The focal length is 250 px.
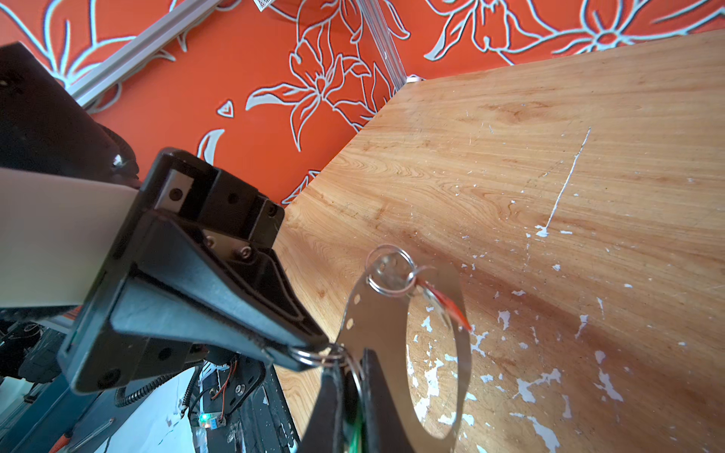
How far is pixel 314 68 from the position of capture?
28.06 inches

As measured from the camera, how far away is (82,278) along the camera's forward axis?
0.110 m

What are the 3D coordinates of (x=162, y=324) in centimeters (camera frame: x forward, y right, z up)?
(9.6, -7.3, -3.7)

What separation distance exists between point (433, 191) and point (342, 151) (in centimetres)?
39.0

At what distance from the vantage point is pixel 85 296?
11.1 centimetres

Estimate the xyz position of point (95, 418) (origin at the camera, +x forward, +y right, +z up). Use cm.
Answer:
(54.2, -55.4, -39.4)

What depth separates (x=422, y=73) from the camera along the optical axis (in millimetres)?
772

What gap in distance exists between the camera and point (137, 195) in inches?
4.63

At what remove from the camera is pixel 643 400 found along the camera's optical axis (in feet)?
0.589

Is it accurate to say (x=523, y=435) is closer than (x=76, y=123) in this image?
No

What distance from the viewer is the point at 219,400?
37.9 cm

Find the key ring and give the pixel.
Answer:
(388, 291)

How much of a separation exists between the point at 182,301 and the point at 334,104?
762 millimetres

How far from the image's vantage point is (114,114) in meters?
0.526

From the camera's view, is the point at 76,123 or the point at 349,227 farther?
the point at 349,227

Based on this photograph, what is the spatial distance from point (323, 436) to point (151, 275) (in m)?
0.090

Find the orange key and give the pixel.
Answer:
(447,308)

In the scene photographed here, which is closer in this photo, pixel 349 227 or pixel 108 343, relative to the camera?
pixel 108 343

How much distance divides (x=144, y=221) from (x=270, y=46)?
2.258ft
